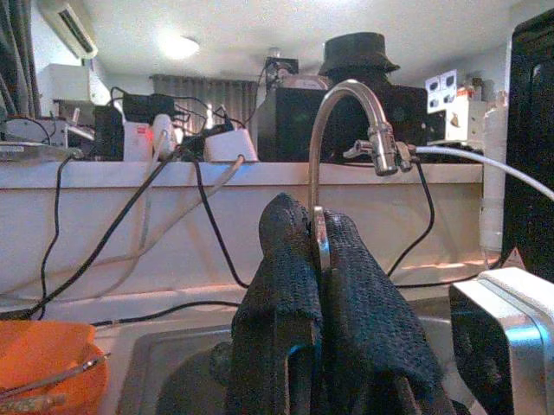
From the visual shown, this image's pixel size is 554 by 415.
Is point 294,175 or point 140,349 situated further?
point 294,175

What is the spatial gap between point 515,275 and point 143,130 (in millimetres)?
535

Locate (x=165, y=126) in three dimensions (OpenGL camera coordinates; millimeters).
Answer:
(-169, 119, -517)

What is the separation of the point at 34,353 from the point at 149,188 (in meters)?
0.236

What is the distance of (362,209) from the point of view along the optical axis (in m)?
0.609

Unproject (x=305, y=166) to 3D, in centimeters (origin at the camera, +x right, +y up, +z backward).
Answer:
(4.3, 6.5, -56.3)

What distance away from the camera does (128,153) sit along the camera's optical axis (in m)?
0.539

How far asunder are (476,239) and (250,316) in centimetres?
76.5

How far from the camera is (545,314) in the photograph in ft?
0.327

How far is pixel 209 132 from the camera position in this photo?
515 millimetres

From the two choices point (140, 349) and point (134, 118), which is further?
point (134, 118)

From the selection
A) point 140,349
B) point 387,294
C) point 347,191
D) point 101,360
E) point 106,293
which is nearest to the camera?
point 387,294

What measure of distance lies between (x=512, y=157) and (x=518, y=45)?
17.1 centimetres

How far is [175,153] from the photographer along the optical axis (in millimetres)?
505

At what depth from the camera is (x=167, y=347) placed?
44.1 centimetres

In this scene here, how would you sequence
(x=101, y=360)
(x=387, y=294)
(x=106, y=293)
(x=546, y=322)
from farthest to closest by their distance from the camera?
(x=106, y=293) → (x=101, y=360) → (x=546, y=322) → (x=387, y=294)

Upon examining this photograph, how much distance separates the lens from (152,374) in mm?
385

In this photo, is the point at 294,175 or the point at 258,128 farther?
the point at 258,128

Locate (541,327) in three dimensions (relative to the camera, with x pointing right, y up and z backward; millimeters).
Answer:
(75, -35, -97)

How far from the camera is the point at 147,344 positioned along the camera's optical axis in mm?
445

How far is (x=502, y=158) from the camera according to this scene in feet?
1.838

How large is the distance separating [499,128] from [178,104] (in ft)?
1.741

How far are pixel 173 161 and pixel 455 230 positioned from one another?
1.809ft
